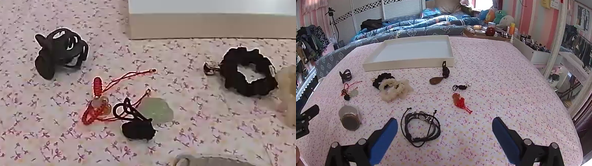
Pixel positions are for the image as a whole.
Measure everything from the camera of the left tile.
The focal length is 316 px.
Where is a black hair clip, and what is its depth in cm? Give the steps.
Location: (61, 52)
Opposite edges: (35, 59), (88, 44)
Size in the image = sqrt((88 - 35)**2 + (59 - 44)**2) = 55 px
Actual size ~ 5.8 cm
Depth = focal length * actual size / size in the image = 316 * 5.8 / 55 = 33.3 cm
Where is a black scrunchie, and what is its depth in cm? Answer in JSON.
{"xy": [248, 70], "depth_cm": 30.0}
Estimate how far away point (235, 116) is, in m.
0.258
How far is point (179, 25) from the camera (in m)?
0.338
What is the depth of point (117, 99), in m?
0.288
